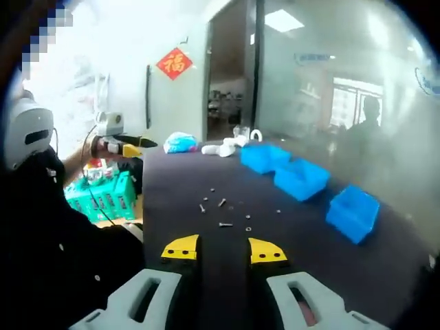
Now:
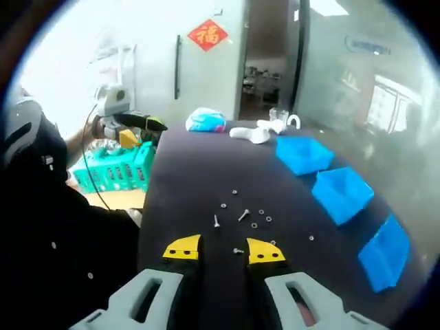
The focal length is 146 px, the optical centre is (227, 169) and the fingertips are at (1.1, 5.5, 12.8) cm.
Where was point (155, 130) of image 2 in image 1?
[147, 147]
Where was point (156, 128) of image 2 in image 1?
[148, 145]
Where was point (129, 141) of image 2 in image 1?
[133, 152]
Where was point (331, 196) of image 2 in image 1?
[291, 182]
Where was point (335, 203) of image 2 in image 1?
[296, 186]
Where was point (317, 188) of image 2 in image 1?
[278, 179]
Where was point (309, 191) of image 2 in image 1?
[272, 183]
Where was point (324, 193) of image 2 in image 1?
[285, 181]
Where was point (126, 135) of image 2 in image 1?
[130, 148]
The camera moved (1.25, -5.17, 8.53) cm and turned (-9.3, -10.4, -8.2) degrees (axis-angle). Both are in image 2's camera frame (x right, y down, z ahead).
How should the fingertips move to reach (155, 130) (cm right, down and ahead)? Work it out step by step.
Same point in image 1: (147, 147)
Lens distortion: too large to triangulate
Depth by eye ≈ 28.1 cm
Right of the camera ≈ -15.6 cm
Down from the camera ≈ -8.6 cm
From the fingertips = (right, down, depth) - fingertips = (-15.6, -8.6, 28.1) - (1.1, 5.5, 12.8) = (-16.7, -14.1, 15.3) cm
Is that point where the fingertips would close? no
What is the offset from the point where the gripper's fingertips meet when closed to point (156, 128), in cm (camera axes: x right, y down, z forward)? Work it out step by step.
Same point in image 1: (148, 145)
Lens distortion: too large to triangulate
Depth by eye ≈ 27.8 cm
Right of the camera ≈ -15.3 cm
Down from the camera ≈ -8.9 cm
From the fingertips = (right, down, depth) - fingertips = (-15.3, -8.9, 27.8) - (1.1, 5.5, 12.8) = (-16.4, -14.4, 15.0) cm
Is that point where the fingertips would close? no
